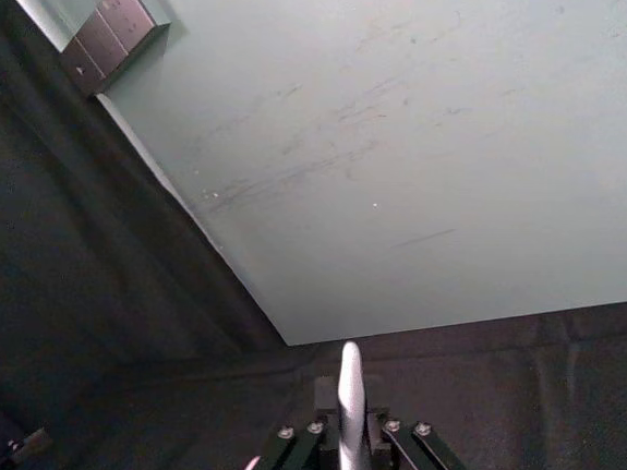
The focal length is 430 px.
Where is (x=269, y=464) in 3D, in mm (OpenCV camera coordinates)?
(-12, 62, 116)

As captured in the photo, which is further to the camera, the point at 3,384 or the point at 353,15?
the point at 3,384

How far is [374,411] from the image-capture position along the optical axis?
0.468 ft

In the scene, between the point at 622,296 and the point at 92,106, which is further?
the point at 92,106

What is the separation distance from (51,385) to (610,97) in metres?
1.057

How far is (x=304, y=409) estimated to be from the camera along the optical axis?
0.456 m

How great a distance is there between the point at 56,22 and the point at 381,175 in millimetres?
691

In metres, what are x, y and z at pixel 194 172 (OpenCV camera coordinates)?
(-0.252, -0.132, 0.912)

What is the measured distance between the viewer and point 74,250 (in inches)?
34.56

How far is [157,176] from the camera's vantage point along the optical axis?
0.944m

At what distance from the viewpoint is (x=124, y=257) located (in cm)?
92.8

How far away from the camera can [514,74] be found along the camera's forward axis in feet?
1.864

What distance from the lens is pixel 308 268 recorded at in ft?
3.034

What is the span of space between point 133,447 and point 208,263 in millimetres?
454

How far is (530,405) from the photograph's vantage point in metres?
0.319

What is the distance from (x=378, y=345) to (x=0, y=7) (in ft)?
3.035

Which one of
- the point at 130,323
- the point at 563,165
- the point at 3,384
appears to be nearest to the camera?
the point at 563,165

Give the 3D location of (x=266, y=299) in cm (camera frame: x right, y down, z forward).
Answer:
(-11.3, 15.5, 104.2)

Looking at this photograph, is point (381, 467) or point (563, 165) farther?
point (563, 165)

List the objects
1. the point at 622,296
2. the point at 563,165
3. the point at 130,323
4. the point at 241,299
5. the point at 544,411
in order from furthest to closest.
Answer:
1. the point at 241,299
2. the point at 130,323
3. the point at 622,296
4. the point at 563,165
5. the point at 544,411

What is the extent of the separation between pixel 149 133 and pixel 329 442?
0.892 metres

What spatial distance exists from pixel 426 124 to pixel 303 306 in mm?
520

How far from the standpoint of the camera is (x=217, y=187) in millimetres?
907
